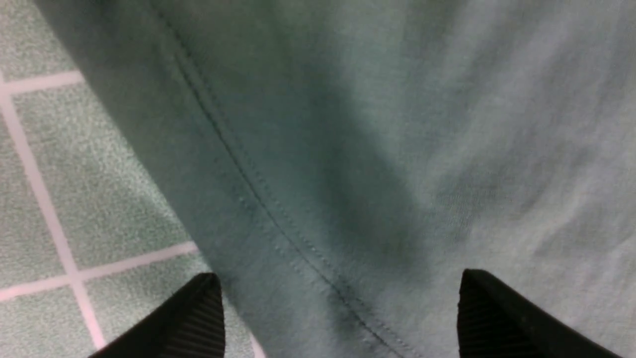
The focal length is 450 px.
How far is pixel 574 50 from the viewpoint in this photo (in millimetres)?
138

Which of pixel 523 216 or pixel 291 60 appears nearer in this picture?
pixel 291 60

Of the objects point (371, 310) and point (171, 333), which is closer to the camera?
point (171, 333)

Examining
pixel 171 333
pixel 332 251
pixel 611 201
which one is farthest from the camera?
pixel 611 201

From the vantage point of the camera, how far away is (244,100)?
116 millimetres

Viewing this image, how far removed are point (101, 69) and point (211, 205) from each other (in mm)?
42

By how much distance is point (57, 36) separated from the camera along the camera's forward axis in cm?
10.5

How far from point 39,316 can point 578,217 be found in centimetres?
17.0

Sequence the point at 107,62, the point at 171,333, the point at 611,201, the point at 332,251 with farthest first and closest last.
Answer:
the point at 611,201
the point at 332,251
the point at 107,62
the point at 171,333

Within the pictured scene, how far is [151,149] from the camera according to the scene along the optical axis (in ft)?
0.383

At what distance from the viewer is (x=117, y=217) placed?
0.392 feet

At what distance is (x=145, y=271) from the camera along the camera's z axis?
125mm

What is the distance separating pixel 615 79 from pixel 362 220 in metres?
0.094

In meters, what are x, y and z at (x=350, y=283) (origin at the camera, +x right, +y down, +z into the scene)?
(0.007, 0.030, 0.141)

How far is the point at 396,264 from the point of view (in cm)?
14.3

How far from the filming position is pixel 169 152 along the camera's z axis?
0.384 feet

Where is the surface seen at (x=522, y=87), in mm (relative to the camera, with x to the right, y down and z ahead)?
(59, -30, 137)

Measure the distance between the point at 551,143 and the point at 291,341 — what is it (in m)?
0.104

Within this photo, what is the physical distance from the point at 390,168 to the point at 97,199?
0.263 feet

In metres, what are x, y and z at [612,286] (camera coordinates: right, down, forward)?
(0.108, 0.037, 0.171)

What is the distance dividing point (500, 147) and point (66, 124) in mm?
122

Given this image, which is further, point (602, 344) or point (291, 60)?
point (602, 344)

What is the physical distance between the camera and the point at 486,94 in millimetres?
135
